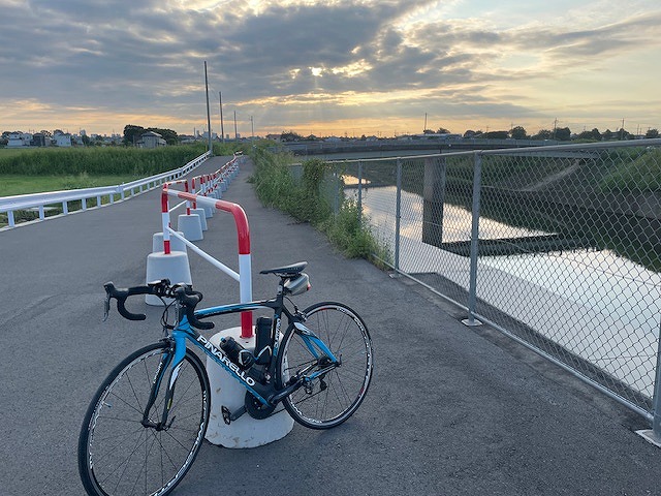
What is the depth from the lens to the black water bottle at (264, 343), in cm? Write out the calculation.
Edges: (265, 317), (262, 364)
Actual size across the view ≈ 30.2 cm
Size in pixels = √((265 - 262)² + (364 - 317)²) = 47 px
Focal length ≈ 500 px
Depth = focal length × actual size / size in pixels = 500 × 30.2 / 47 = 321.3 cm
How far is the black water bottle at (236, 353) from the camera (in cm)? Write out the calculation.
Edges: (220, 340), (252, 365)
Actual size across the view ≈ 24.8 cm
Size in pixels = √((252 - 220)² + (365 - 340)²) = 41 px
Depth = focal length × actual size / size in pixels = 500 × 24.8 / 41 = 302.4 cm
